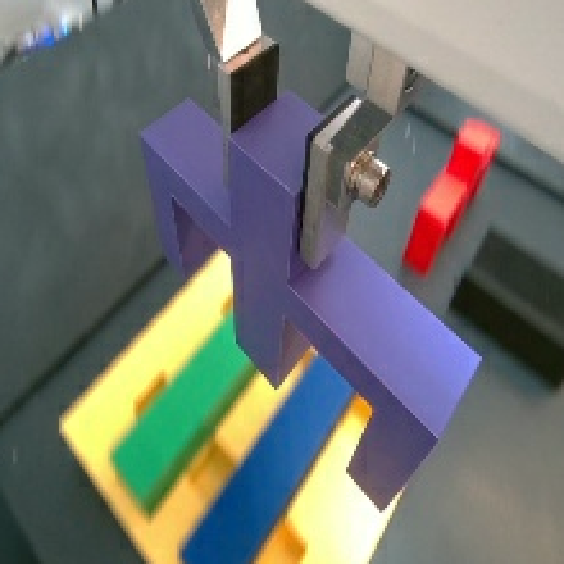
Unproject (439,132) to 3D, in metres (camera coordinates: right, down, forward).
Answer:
(0.237, -0.170, 0.620)

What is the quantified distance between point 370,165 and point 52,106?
0.391 m

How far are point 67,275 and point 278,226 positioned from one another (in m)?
0.338

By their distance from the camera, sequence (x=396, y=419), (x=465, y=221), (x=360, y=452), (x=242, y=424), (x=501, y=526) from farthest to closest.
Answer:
(x=465, y=221)
(x=501, y=526)
(x=242, y=424)
(x=360, y=452)
(x=396, y=419)

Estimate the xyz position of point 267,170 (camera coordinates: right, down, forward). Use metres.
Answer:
(-0.005, -0.027, 0.131)

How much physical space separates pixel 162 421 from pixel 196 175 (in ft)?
0.554

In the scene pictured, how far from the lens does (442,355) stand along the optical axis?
14.4cm

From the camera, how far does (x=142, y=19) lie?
44.9 centimetres

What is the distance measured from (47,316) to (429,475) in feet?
1.254

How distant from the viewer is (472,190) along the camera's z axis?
52.2 centimetres

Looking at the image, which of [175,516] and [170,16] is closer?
[175,516]

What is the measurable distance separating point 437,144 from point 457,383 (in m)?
0.525

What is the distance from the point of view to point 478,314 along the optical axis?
1.441 feet

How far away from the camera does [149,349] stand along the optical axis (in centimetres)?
34.8

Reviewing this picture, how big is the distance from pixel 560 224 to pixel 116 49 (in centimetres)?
56.8

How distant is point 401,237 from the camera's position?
20.07 inches

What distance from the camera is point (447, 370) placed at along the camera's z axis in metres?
0.141

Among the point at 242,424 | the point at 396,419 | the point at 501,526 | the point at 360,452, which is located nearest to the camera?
the point at 396,419

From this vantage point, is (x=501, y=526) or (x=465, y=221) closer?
(x=501, y=526)

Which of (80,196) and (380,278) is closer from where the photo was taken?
(380,278)

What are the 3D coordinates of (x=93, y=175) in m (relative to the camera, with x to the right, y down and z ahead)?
(-0.200, -0.085, 0.414)

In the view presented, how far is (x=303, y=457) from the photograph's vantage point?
0.286 metres

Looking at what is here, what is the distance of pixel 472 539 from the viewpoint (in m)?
0.345
